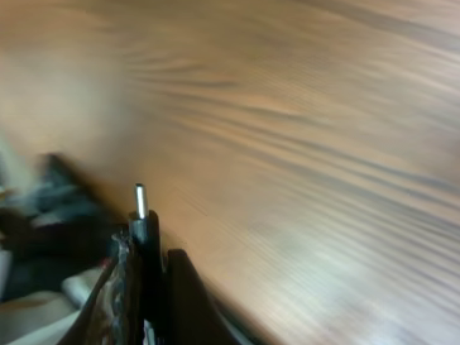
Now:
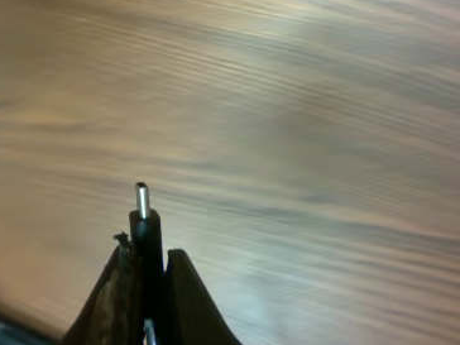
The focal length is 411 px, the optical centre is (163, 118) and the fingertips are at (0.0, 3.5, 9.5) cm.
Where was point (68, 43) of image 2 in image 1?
[309, 37]
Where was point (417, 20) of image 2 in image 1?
out of view
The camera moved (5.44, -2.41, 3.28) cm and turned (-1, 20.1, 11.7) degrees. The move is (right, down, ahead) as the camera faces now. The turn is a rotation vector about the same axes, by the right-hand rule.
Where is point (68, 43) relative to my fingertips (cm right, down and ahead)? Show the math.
In image 1: (309, 37)
Lens distortion: small
Without the rotation = (309, 37) rotated by (1, -20.1, -11.7) degrees = (141, 22)
Shift in x = 141 - 68 = 73 px
Pixels from centre = 141 - 163 = -22 px
Depth = (focal length · move right - pixels from centre · move ahead) / shift = (411 · 5.44 - (-22) · 3.28) / 73 = (2235.84 - (-72.16)) / 73 = 2308 / 73 = 31.6 cm
Right of the camera = (x - centre x) · depth / focal length = (68 - 163) · 31.6 / 411 = -7.3 cm
Down from the camera = (y - centre y) · depth / focal length = (43 - 118) · 31.6 / 411 = -5.8 cm
From the fingertips = (right, down, depth) - fingertips = (-7.3, -5.8, 31.6) - (0.0, 3.5, 9.5) = (-7.3, -9.3, 22.1) cm
Would the fingertips close on that exact spot? no
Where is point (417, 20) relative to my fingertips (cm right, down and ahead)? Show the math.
In image 1: out of view, so can't triangulate
Depth ≈ 23.3 cm
Right of the camera ≈ 14.6 cm
Down from the camera ≈ -5.6 cm
From the fingertips = (right, down, depth) - fingertips = (14.6, -5.6, 23.3) - (0.0, 3.5, 9.5) = (14.6, -9.1, 13.8) cm
Would the fingertips close on that exact spot? no
